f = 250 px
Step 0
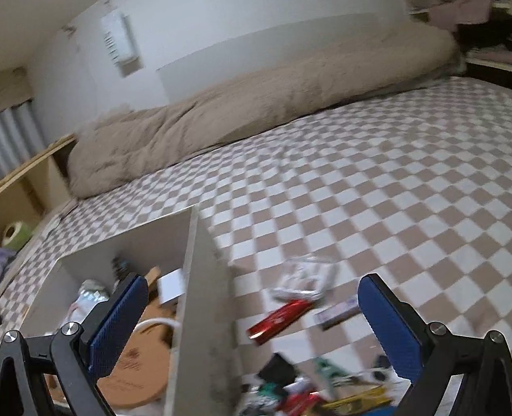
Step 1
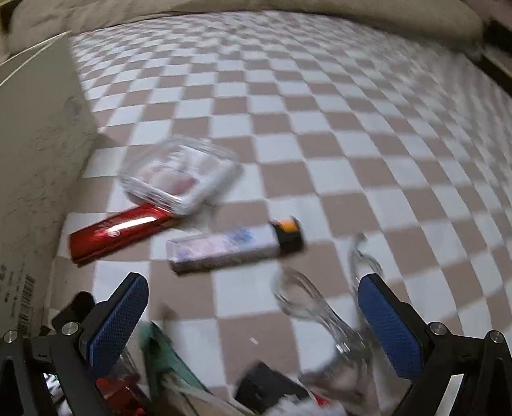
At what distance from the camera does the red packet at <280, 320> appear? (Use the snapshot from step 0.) 25.6 cm
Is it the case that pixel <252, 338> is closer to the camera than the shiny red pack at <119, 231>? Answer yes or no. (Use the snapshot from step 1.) yes
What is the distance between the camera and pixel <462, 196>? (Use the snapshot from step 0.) 29.3 cm
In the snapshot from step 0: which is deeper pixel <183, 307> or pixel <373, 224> pixel <373, 224>
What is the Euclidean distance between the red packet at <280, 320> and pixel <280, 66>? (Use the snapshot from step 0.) 91.7 cm
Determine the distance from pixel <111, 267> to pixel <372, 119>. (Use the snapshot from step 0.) 75.2 cm
